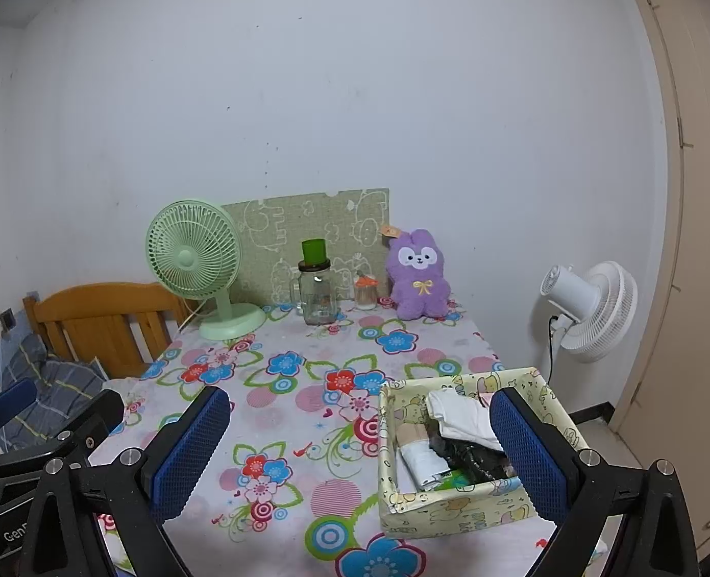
- Point x=268, y=244 — depth, in centimetres? Roughly is fine. Number only.
= 79
- So how far away from us is point x=211, y=187 in this picture, in centimetres? Roughly is fine. Number only.
= 73
- Point x=263, y=218 vs point x=265, y=559, which is nearer the lens?
= point x=265, y=559
- Camera distance of point x=235, y=168, in centimetres? Roughly is fine. Number only.
= 72
- need distance point x=263, y=218 to point x=339, y=328
Use centimetres. Roughly is fine. Number only.
= 35
- Give an estimate of the distance between point x=211, y=187 and point x=265, y=559. Use centimetres. Roughly is fine. Number only.
= 80
